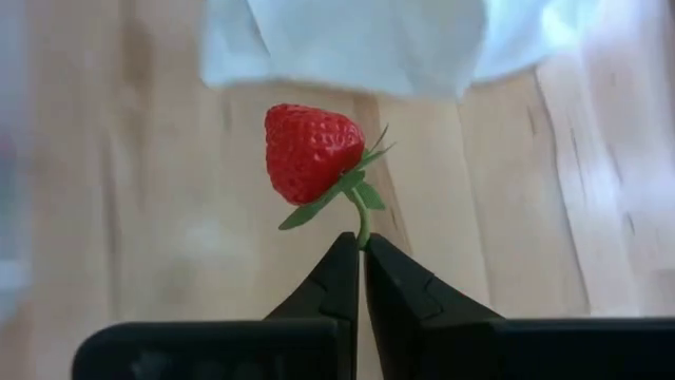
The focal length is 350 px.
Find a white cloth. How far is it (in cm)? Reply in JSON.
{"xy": [404, 48], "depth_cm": 14.2}
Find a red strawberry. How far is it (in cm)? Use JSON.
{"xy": [314, 137], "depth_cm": 10.6}
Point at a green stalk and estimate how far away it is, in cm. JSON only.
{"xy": [366, 235], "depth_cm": 10.3}
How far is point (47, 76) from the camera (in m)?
0.153
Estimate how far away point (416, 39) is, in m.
0.137
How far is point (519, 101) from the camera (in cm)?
18.8
